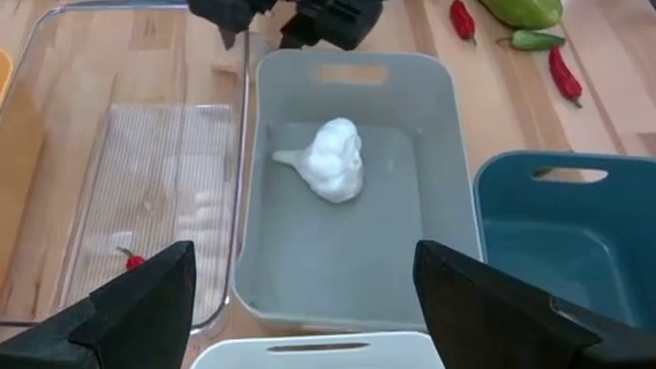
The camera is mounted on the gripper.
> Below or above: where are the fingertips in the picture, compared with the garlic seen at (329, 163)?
below
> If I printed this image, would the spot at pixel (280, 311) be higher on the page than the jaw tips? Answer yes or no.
no
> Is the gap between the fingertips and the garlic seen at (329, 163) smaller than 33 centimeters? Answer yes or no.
yes
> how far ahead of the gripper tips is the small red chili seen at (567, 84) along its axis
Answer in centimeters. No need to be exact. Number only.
30
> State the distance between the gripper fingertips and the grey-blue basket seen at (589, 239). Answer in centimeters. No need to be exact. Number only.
31
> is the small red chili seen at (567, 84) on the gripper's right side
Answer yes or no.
yes
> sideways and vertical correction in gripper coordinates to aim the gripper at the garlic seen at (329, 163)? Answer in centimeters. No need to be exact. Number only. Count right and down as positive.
3, 3
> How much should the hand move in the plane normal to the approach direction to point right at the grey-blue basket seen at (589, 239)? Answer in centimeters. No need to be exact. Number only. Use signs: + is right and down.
23, 9
